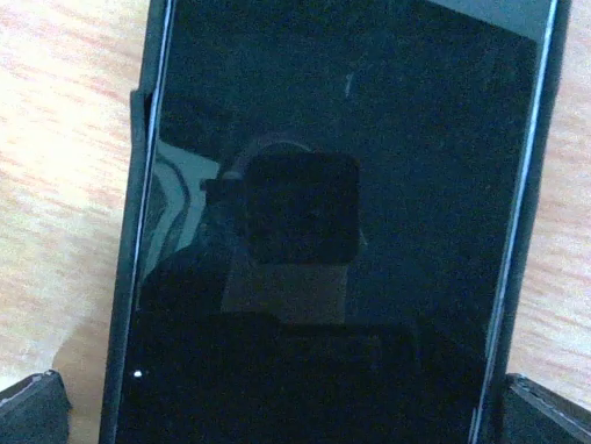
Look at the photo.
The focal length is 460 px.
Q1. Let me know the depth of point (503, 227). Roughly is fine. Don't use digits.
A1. Nine centimetres

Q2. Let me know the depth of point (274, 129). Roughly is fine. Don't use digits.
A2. Nine centimetres

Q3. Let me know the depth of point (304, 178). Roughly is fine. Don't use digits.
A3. Nine centimetres

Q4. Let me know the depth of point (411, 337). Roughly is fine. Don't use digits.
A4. Nine centimetres

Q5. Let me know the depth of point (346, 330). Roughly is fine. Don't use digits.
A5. Nine centimetres

